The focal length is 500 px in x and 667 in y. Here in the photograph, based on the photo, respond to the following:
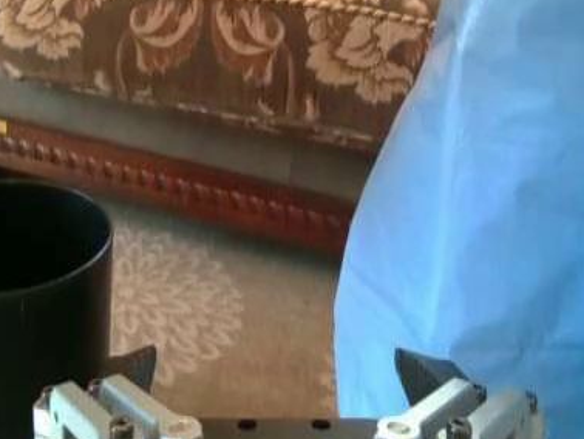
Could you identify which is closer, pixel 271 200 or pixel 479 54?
pixel 479 54

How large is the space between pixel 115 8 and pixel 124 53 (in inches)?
2.48

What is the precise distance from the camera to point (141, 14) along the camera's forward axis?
0.884m

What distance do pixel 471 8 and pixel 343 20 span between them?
26.11 inches

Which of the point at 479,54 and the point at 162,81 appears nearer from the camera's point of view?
the point at 479,54

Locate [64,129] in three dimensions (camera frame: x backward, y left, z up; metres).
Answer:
(-1.037, 0.492, 0.146)

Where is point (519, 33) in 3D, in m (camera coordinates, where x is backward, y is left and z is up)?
(-0.223, -0.097, 0.060)

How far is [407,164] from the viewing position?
0.272 meters

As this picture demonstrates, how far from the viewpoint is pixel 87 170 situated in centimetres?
104.0

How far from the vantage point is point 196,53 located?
0.887 m

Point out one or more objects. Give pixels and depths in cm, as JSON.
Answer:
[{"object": "bag", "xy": [566, 125], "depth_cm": 22.3}]

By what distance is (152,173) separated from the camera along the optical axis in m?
1.031

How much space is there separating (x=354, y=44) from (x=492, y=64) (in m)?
0.664

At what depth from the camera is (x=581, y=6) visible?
0.212m

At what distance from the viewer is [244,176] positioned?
1.026m

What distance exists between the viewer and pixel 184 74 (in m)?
0.895

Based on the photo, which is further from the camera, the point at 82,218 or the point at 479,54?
the point at 82,218

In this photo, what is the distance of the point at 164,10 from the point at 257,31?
17.2 cm
